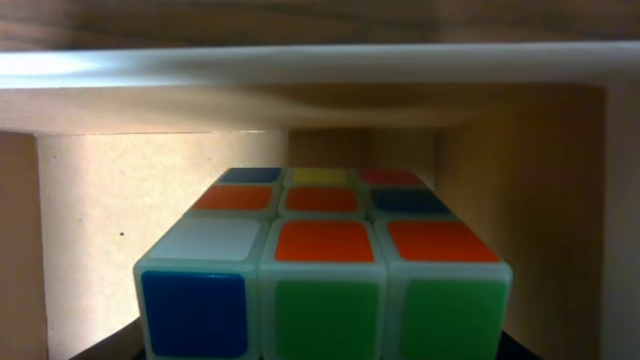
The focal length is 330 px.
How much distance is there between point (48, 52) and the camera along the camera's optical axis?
0.485ft

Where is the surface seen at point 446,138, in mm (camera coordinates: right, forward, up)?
(54, 140, 17)

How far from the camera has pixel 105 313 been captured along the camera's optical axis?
15.4 centimetres

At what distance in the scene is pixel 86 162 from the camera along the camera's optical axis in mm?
149

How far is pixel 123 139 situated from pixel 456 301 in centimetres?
15.1

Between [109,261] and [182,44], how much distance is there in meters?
0.106

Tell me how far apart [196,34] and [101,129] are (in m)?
0.058

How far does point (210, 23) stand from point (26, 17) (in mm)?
84

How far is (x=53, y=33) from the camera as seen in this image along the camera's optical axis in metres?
0.147

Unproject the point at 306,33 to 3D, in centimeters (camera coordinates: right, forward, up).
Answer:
(-0.6, 14.5, 6.5)

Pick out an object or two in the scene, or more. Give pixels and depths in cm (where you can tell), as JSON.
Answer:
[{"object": "box walls", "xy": [300, 67]}, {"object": "colour-tiled puzzle cube", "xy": [321, 272], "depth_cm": 5.2}]

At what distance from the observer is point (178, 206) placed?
0.149m

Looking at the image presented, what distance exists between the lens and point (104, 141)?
14.8 cm

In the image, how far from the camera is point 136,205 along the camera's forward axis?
0.491 feet

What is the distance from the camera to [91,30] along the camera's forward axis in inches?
5.78
